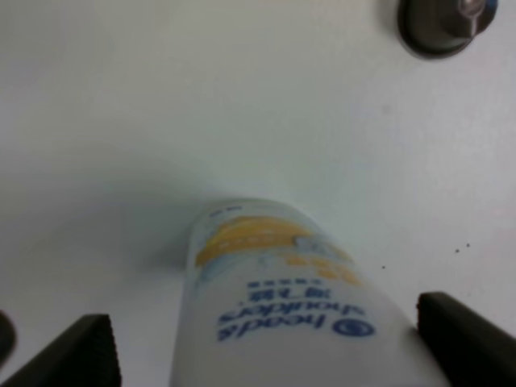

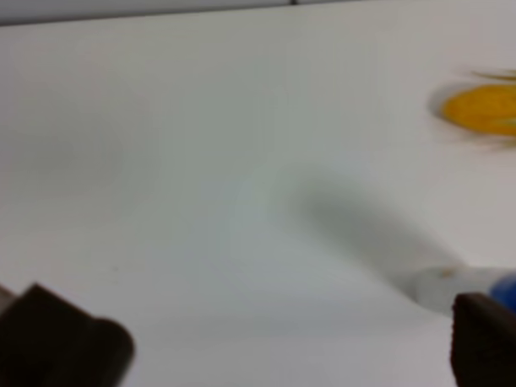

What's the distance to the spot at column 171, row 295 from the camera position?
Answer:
about 0.366 metres
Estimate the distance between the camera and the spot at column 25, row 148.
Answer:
about 0.398 metres
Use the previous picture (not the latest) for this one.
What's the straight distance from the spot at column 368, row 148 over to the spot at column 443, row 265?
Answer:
about 0.071 metres
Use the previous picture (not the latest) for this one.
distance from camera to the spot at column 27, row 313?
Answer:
about 0.219 metres
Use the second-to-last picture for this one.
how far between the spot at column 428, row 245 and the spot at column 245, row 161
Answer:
about 0.099 metres
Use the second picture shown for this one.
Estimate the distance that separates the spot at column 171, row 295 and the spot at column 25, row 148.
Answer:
about 0.162 metres
